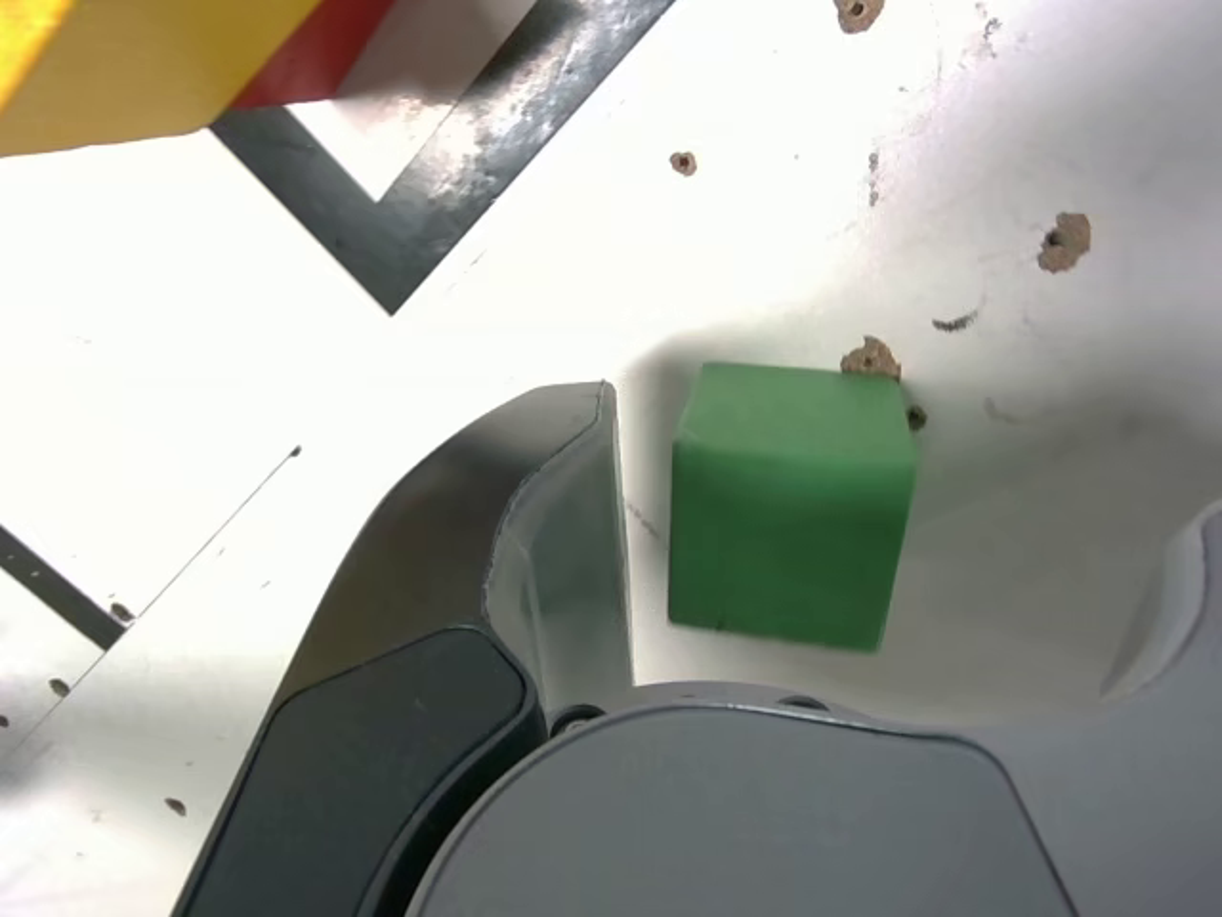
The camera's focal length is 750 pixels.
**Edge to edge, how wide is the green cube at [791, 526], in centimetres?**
Approximately 4.0 cm.

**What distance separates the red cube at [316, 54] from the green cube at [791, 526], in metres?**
Straight line: 0.117 m.

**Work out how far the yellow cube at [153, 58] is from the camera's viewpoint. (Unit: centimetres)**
I'd say 9.3 cm.

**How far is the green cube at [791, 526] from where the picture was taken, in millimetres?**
Maybe 128 mm.

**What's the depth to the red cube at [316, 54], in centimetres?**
The depth is 13.0 cm.

